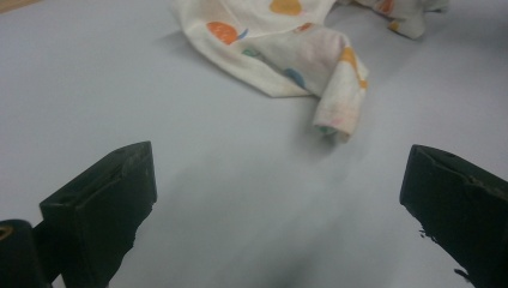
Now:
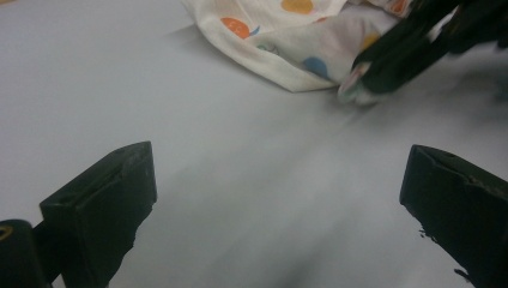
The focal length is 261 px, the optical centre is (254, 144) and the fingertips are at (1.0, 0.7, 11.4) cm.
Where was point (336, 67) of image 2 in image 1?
[311, 80]
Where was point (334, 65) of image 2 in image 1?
[310, 78]
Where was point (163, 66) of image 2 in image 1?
[154, 73]
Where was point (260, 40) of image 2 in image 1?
[245, 45]
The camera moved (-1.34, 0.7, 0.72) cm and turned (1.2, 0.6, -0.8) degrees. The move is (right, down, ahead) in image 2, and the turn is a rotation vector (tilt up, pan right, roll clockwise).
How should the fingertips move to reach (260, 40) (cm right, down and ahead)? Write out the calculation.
Match in image 1: (245, 45)
Lens distortion: small
With the camera's turn undone = (245, 45) rotated by (-1.2, -0.6, 0.8) degrees = (244, 51)
Parallax in x = 244 - 260 = -16 px
Pixels from centre = 244 - 254 = -10 px
Depth = (focal length · move right - pixels from centre · move ahead) / parallax = (261 · (-1.34) - (-10) · 0.72) / (-16) = (-349.74 - (-7.2)) / (-16) = -342.54 / (-16) = 21.4 cm
Right of the camera = (x - centre x) · depth / focal length = (260 - 254) · 21.4 / 261 = 0.5 cm
Down from the camera = (y - centre y) · depth / focal length = (40 - 144) · 21.4 / 261 = -8.5 cm
From the fingertips = (right, down, depth) - fingertips = (0.5, -8.5, 21.4) - (1.0, 0.7, 11.4) = (-0.5, -9.2, 10.0) cm
Between the fingers? no
